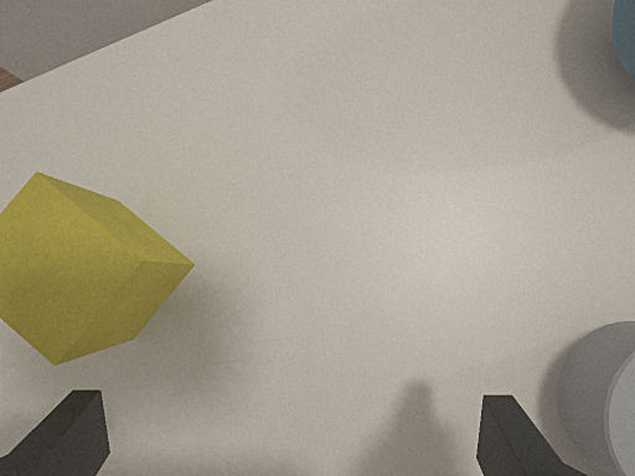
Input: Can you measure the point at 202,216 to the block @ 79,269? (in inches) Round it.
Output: Straight line: 2 inches.
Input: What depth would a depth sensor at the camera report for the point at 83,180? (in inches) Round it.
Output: It's 7 inches away.
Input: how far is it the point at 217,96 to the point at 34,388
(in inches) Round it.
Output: Roughly 5 inches.
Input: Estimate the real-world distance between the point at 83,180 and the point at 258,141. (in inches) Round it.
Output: Roughly 3 inches in a straight line.
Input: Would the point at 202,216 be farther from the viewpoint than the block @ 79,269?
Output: yes
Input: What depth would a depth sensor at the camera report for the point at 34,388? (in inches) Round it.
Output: 7 inches or so.
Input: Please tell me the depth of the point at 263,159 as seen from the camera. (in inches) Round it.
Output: The depth is 7 inches.
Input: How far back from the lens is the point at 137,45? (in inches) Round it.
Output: Estimated at 7 inches.
